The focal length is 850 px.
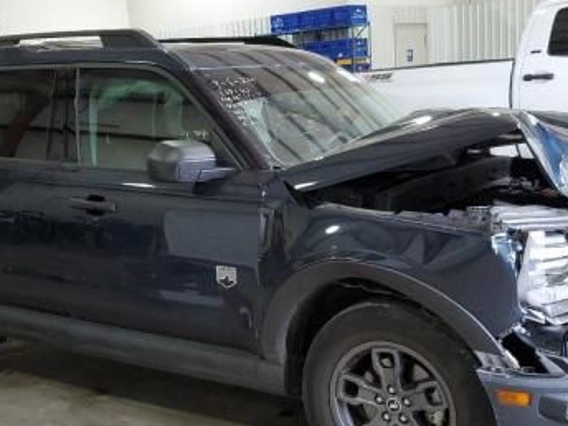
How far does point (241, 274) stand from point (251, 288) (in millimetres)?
67

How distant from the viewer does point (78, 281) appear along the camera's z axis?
12.6 ft

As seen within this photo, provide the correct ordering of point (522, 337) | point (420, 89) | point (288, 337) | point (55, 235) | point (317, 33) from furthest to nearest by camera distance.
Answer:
1. point (317, 33)
2. point (420, 89)
3. point (55, 235)
4. point (288, 337)
5. point (522, 337)

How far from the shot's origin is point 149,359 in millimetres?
3651

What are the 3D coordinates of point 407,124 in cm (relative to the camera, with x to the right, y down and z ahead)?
(50, -35, 347)

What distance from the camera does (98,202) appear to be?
3.71 m

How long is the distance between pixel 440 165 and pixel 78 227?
1610mm

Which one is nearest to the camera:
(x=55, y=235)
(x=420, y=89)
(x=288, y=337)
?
(x=288, y=337)

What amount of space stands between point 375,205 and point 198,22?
49.2 ft

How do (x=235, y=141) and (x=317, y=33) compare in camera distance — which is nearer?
(x=235, y=141)

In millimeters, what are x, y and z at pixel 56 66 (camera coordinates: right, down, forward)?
(-1063, -682, 4015)

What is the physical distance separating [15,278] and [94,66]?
43.0 inches

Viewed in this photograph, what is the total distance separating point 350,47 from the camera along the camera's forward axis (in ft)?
46.2

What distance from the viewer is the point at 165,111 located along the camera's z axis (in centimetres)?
363

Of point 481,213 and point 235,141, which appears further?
point 235,141

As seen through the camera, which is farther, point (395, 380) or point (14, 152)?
point (14, 152)

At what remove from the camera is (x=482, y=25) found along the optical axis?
607 inches

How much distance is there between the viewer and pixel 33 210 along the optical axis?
3.95m

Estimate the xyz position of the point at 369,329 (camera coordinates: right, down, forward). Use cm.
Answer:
(30, 41, 298)

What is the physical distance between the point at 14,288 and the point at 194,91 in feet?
4.65

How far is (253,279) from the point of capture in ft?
10.7

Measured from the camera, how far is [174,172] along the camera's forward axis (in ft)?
10.5

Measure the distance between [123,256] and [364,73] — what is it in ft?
19.4
